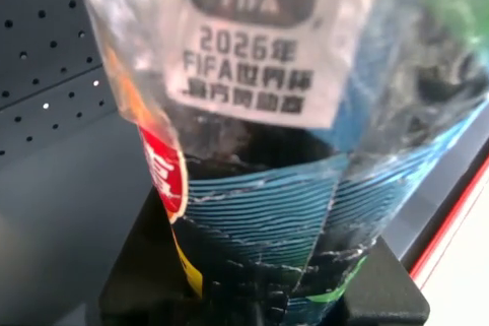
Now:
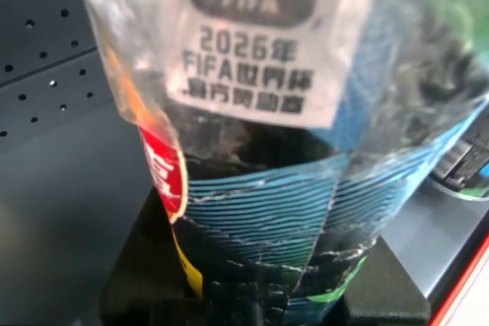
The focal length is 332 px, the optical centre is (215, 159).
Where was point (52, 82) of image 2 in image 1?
[45, 105]
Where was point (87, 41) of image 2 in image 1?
[76, 66]
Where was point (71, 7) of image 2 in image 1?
[59, 38]
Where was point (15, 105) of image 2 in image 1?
[12, 126]
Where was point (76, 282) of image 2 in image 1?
[69, 282]
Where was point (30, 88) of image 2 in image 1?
[25, 111]
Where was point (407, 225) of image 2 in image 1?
hidden
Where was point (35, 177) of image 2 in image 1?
[31, 190]
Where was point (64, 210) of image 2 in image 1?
[57, 219]
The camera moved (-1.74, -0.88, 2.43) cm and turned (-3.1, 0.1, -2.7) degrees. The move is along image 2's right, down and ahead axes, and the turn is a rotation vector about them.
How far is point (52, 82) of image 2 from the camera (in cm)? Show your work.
Same point in image 1: (45, 105)
Lens distortion: small
Corrected for the turn = (45, 105) rotated by (3.1, -0.1, 2.7) degrees = (46, 78)
Shift in x = 46 - 52 = -6 px, too small to triangulate
Estimated depth: about 23.3 cm
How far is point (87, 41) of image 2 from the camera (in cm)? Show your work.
Same point in image 1: (76, 66)
Lens distortion: small
Corrected for the turn = (76, 66) rotated by (3.1, -0.1, 2.7) degrees = (78, 40)
Shift in x = 78 - 87 = -9 px, too small to triangulate
Estimated depth: about 23.0 cm
